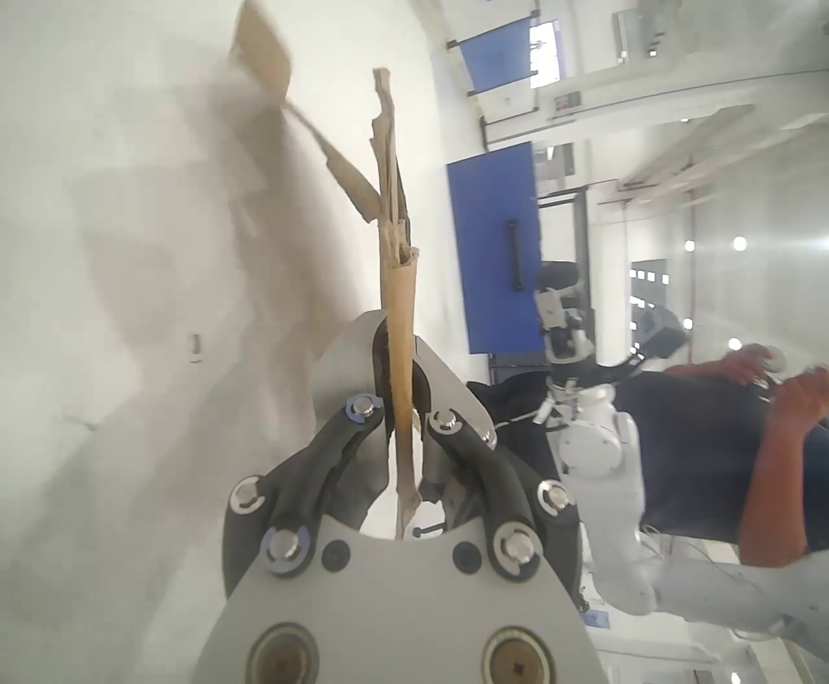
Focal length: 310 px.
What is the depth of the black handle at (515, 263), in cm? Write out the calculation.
True span ≈ 13.6 cm
Edges: (512, 219), (518, 291)
Span in pixels = √((518 − 512)² + (291 − 219)²) = 72 px
Distance from the camera = focal length × true span / span in pixels = 310 × 13.6 / 72 = 58.6 cm
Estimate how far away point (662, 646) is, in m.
3.871
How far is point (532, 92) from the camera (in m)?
4.572
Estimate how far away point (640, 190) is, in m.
5.766
